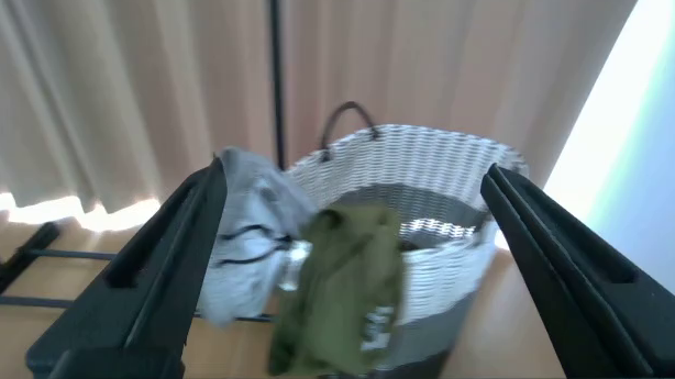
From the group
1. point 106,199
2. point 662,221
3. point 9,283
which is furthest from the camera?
point 106,199

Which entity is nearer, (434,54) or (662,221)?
(662,221)

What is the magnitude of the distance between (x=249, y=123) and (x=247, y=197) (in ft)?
1.796

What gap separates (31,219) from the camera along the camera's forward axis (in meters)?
1.012

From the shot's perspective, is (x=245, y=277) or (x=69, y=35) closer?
(x=245, y=277)

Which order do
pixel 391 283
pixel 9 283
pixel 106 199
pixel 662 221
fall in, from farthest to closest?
pixel 106 199, pixel 9 283, pixel 662 221, pixel 391 283

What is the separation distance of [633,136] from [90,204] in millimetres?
1353

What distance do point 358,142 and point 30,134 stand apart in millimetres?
875

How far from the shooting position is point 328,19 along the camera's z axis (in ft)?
2.608

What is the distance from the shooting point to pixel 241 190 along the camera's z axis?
17.32 inches

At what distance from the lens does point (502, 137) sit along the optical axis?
3.022 ft

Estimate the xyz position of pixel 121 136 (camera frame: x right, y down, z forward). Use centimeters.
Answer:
(-57.2, -14.0, 92.9)

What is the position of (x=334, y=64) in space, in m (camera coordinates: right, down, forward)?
(-0.006, -0.300, 0.855)

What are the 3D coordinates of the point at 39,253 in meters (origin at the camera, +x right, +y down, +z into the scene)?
(-0.772, 0.165, 0.896)

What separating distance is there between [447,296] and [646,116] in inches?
22.83

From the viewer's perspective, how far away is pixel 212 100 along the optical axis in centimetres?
89.1

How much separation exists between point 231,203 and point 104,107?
0.670 m

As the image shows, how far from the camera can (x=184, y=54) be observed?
817mm

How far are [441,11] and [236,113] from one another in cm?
54.2

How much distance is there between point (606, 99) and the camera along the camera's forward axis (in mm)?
773

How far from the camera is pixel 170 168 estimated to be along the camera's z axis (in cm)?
99.7

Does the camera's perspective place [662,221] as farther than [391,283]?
Yes

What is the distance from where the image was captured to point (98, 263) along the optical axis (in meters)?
0.901
